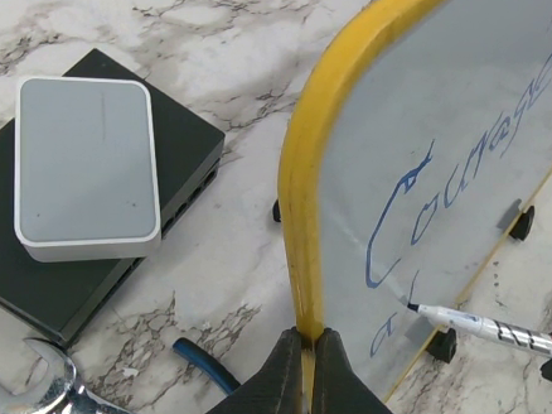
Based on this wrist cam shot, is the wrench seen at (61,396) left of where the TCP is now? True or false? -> True
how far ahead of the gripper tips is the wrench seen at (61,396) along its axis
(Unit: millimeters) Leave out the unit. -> 50
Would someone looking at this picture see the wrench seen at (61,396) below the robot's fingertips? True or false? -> True
